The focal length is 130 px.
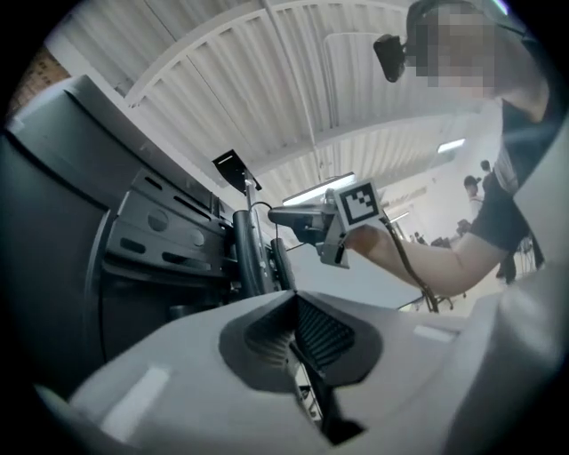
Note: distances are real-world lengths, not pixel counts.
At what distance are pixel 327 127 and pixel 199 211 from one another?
1.827 meters

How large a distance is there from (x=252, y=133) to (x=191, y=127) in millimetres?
654

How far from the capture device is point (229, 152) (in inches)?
17.65

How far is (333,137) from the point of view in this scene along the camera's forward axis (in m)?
1.372

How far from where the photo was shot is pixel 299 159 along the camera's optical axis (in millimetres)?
1798

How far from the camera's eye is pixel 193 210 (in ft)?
0.625

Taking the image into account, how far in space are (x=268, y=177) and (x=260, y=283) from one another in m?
1.939

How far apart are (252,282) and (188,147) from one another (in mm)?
1739

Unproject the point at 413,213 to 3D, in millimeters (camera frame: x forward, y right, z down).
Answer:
(4133, 4876, -501)

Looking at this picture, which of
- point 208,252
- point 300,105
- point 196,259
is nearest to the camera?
point 196,259

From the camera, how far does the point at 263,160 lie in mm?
1588

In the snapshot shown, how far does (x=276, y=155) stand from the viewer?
5.100ft

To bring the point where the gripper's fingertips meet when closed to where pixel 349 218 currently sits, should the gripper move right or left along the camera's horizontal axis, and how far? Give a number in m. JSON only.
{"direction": "right", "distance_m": 0.080}

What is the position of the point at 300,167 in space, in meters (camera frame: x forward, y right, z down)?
(1.936, 0.174, -0.899)

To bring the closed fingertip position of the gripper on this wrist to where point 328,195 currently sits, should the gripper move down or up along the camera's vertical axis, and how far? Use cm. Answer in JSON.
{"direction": "up", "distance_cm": 11.4}

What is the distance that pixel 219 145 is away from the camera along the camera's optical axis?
50.87 inches

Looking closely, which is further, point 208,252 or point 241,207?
point 241,207

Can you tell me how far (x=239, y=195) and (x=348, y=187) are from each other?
218.3 centimetres

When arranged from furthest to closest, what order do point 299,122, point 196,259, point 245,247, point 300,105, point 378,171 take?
point 378,171 → point 299,122 → point 300,105 → point 245,247 → point 196,259

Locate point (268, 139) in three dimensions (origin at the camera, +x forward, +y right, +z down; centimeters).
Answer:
(141.7, -24.4, -104.0)

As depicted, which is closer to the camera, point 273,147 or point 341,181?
point 273,147

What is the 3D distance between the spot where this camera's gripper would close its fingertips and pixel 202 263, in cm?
14.7

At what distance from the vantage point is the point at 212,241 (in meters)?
0.209

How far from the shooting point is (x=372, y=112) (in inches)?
49.57

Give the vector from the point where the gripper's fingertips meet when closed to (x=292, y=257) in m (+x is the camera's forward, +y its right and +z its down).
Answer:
(1.260, 0.019, 0.268)

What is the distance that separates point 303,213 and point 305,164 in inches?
76.10

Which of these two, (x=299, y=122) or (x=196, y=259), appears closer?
(x=196, y=259)
